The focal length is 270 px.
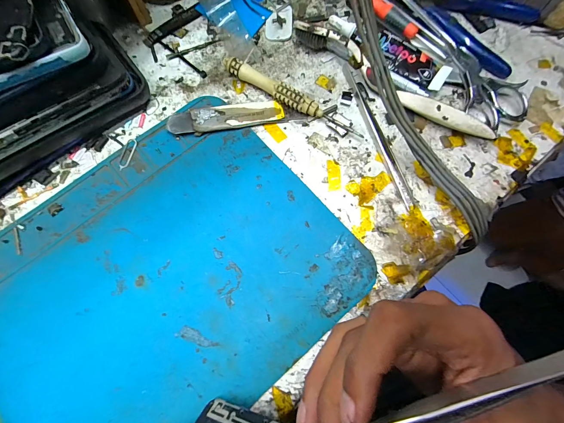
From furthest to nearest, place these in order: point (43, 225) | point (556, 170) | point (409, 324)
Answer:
point (556, 170), point (43, 225), point (409, 324)

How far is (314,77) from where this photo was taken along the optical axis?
235 millimetres

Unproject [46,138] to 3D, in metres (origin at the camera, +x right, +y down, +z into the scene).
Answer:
(-0.163, -0.051, 0.190)

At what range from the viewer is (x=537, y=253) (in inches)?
34.38

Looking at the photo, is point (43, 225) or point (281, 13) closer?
point (43, 225)

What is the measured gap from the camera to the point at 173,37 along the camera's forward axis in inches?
9.64

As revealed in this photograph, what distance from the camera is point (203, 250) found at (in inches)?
7.56

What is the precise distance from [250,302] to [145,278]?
7.4 centimetres

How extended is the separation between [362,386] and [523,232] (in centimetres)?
104.6

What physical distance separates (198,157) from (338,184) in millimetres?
110

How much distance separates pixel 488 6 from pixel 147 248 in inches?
14.09

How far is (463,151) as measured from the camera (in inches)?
8.47

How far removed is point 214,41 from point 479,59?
22.9 centimetres

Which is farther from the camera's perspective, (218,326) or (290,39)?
(290,39)

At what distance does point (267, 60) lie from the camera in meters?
0.24

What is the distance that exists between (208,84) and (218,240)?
135 mm

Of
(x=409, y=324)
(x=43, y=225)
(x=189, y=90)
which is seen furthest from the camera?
(x=189, y=90)

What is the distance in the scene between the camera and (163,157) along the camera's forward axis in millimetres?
211

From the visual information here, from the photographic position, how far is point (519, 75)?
23.5 cm

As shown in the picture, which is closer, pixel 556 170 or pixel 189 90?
pixel 189 90

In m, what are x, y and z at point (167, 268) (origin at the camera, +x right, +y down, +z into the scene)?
(-0.079, 0.039, 0.189)

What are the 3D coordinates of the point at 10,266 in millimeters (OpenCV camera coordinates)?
(-186, 38, 187)

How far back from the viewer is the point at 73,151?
21.2cm
